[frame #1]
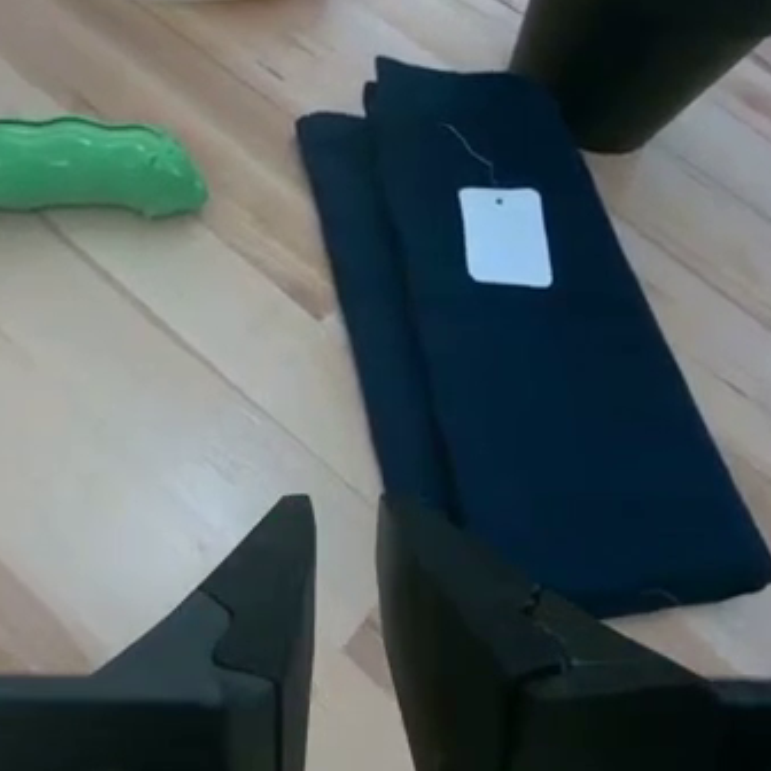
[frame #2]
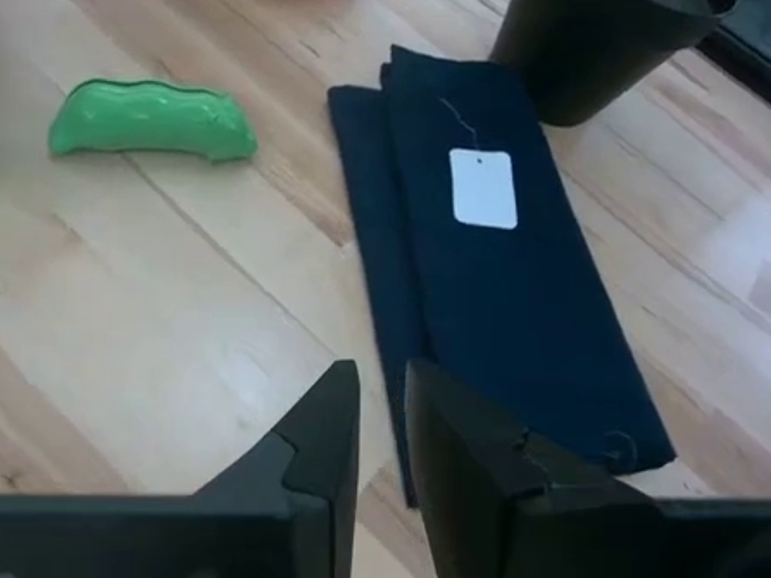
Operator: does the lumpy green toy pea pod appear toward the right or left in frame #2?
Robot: Left.
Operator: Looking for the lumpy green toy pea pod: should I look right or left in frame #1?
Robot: Left.
